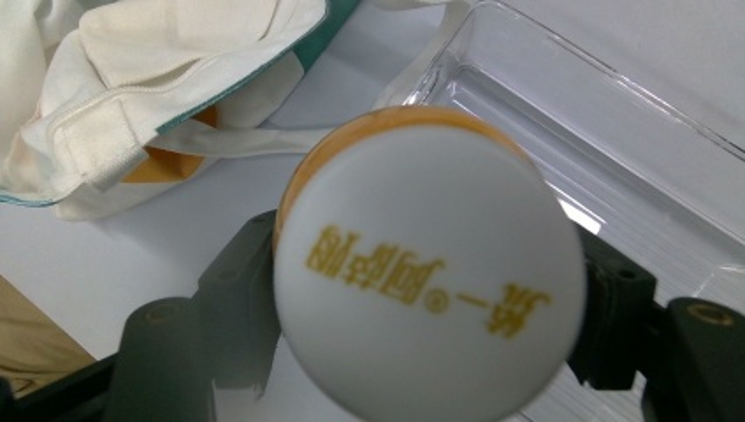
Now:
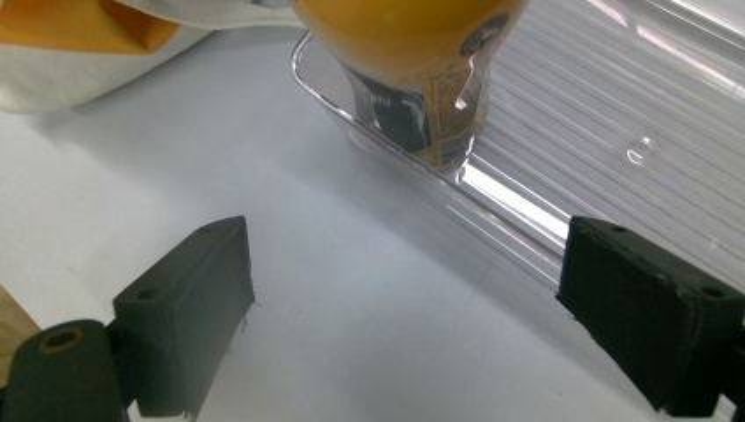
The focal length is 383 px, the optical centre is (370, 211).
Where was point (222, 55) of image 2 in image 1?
[237, 166]
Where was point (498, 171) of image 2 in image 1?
hidden
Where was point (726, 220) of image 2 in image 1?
hidden
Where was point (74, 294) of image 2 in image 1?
hidden
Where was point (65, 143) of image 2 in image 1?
[115, 233]
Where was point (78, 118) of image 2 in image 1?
[123, 213]
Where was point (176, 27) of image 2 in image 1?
[203, 159]
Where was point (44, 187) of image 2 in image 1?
[102, 268]
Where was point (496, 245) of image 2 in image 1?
hidden
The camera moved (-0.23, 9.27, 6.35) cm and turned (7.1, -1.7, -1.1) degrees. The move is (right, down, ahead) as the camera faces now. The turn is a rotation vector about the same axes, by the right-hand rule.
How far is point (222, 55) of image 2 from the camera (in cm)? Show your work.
Same point in image 1: (237, 166)
Lens distortion: small
Corrected for the turn = (237, 166) rotated by (-7.1, 1.7, 1.1) degrees = (251, 211)
Parallax in y = 211 - 55 = 156 px
Pixels from centre = 211 - 211 = 0 px
Depth = (focal length × move down - pixels from centre × move ahead) / parallax = (383 × 9.27 - 0 × 6.35) / 156 = (3550.41 - 0) / 156 = 3550.41 / 156 = 22.8 cm
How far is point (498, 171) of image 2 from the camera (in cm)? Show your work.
Same point in image 1: hidden, so can't triangulate
Depth ≈ 19.3 cm
